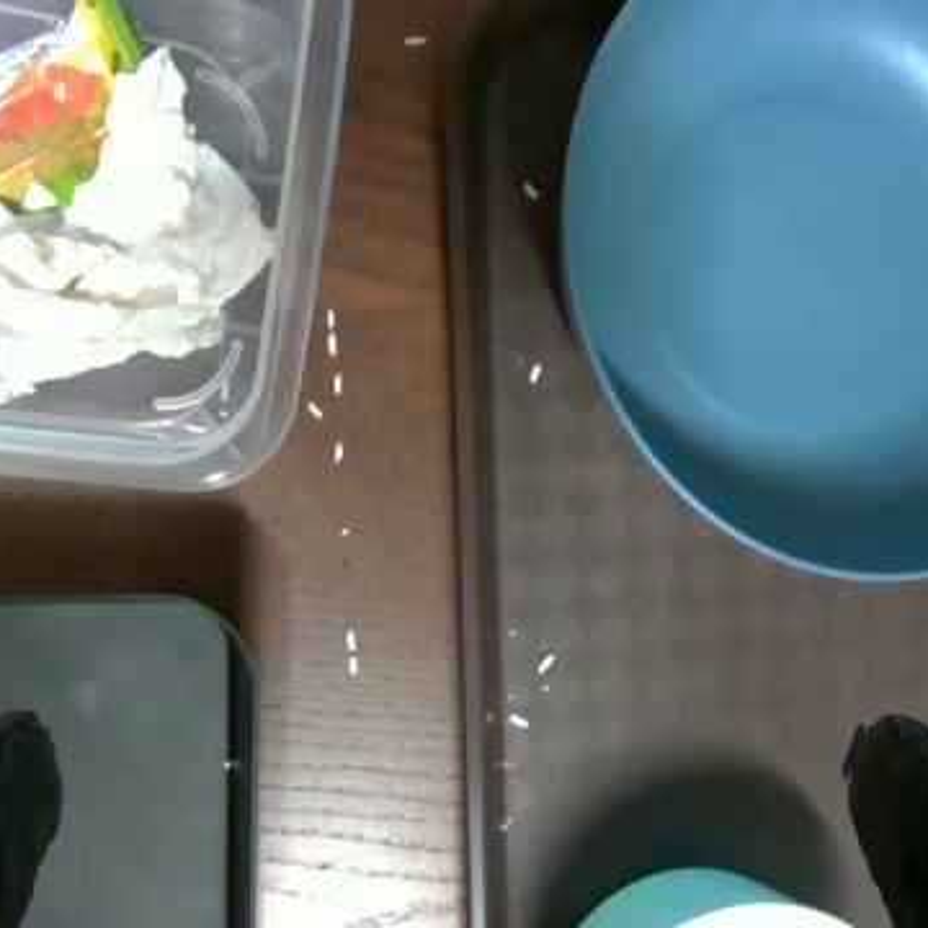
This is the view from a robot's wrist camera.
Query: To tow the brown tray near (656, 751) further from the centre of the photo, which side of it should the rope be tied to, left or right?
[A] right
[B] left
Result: A
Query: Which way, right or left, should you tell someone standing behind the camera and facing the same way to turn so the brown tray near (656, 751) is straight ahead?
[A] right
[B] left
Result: A
